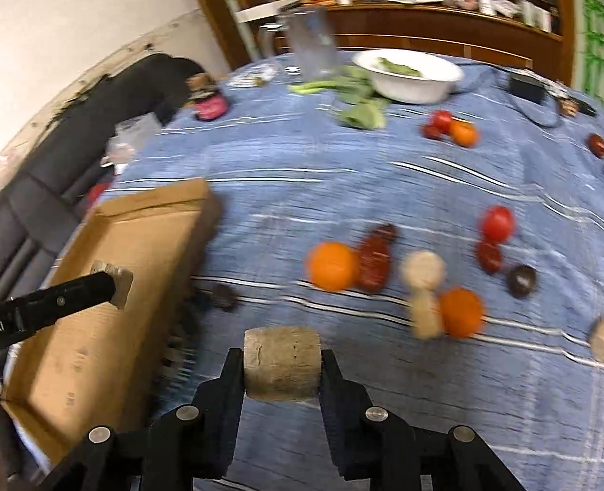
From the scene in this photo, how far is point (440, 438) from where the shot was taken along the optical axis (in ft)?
0.21

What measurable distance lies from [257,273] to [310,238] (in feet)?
0.18

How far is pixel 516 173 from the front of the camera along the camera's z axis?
9.47 inches

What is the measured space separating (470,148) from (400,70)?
0.17m

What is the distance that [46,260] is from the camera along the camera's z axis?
2.688 feet

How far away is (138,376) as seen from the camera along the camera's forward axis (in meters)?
0.18

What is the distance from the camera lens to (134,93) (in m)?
1.01

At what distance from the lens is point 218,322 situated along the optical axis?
0.742 feet

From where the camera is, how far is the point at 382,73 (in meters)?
0.32

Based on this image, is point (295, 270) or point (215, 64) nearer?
point (295, 270)

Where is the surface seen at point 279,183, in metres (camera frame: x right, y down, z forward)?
(-0.024, -0.067, 0.316)

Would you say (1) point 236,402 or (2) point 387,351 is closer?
(1) point 236,402

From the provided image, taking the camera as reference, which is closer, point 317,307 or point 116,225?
point 317,307

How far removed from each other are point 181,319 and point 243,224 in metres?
0.10

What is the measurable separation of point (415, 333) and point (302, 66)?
17.82 inches

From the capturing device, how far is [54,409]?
18.8 cm

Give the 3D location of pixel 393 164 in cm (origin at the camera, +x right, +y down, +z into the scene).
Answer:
(8.9, -7.9, 26.8)

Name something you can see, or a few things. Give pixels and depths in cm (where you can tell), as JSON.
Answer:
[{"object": "white bowl", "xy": [409, 75]}, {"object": "similar tan fruit", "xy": [282, 364], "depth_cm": 10.3}, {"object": "clear container", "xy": [314, 47]}, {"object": "tray", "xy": [147, 257], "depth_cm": 29.3}]
